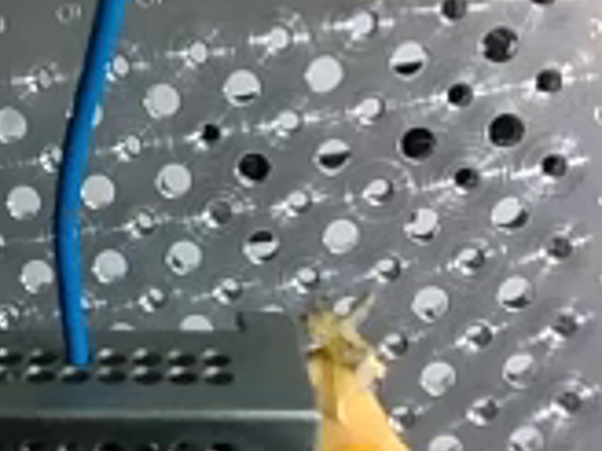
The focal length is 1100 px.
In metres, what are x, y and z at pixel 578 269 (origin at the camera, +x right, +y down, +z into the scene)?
(0.072, 0.012, 0.311)

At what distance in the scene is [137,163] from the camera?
28.9 centimetres

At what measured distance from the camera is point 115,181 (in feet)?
0.95

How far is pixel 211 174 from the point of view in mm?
293

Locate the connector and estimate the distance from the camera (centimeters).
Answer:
[100, 430], 10.6 centimeters

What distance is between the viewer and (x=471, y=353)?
31.5cm

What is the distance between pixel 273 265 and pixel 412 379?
52 mm

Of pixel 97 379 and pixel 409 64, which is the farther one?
pixel 409 64

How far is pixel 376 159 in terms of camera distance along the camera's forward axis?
301 mm

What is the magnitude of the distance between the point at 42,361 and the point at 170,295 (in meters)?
0.18

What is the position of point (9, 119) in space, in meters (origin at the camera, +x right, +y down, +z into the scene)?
(-0.076, -0.028, 0.284)

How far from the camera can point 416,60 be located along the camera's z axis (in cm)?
29.8

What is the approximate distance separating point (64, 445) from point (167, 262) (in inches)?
7.49

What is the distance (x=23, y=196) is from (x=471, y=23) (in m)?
0.12

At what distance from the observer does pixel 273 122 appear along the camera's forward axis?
29.4 centimetres

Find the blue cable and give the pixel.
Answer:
(71,192)

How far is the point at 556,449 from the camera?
320mm
